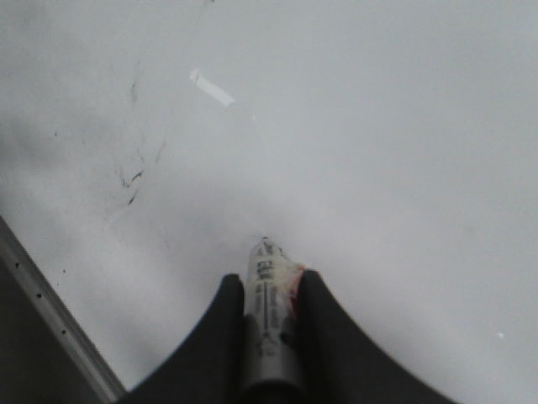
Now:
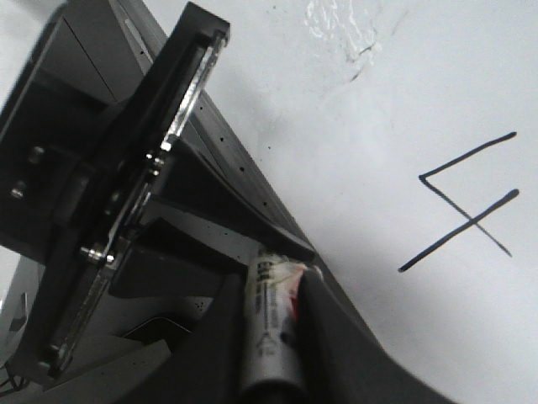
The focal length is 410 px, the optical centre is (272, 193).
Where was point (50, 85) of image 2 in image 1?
moved
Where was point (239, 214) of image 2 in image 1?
moved
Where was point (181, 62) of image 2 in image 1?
moved
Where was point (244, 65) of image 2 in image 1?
[33, 188]
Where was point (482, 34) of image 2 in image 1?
[223, 164]
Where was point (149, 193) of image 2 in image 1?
moved
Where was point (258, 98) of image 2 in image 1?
[49, 221]
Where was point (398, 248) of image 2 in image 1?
hidden
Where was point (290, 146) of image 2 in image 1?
[83, 269]
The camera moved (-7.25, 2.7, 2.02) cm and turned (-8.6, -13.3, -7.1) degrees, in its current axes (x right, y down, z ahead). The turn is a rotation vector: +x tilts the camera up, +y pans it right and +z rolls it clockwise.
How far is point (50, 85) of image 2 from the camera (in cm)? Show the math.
Same point in image 1: it moved, so can't triangulate
Depth: about 14.7 cm
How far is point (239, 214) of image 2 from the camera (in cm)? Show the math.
Same point in image 1: it moved, so can't triangulate
Depth: about 15.7 cm
